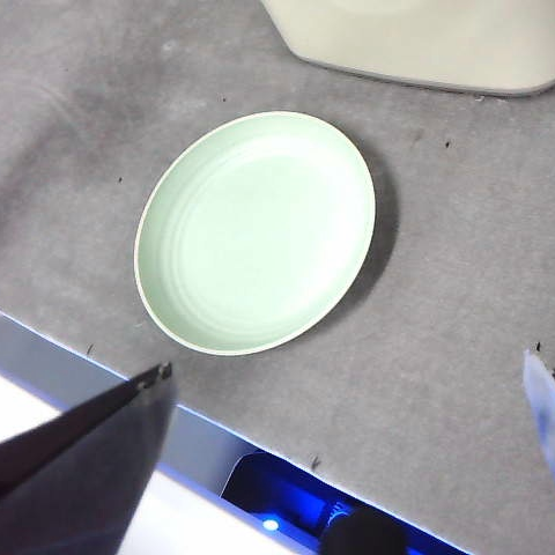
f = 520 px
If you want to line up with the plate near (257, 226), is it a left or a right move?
Left
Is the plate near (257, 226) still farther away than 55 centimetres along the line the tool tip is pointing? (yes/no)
No
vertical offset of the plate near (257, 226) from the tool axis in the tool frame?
Down by 3.9 centimetres
